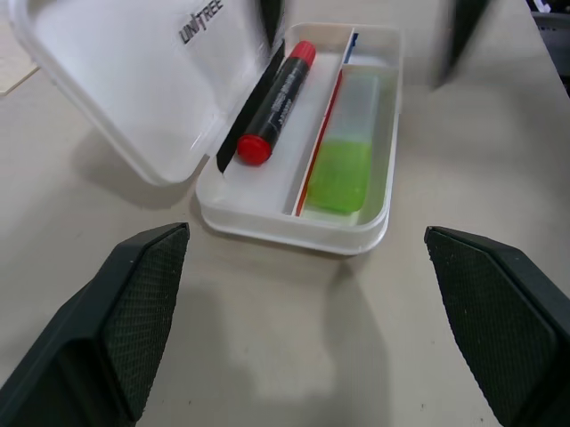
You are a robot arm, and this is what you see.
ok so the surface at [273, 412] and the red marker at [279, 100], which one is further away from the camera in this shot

The red marker at [279, 100]

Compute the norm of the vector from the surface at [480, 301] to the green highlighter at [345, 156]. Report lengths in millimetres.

104 mm

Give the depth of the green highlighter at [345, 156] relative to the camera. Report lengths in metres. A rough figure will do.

0.17 m

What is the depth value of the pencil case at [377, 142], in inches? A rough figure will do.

7 in

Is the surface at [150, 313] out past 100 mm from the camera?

No

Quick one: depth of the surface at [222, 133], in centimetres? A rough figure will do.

17 cm

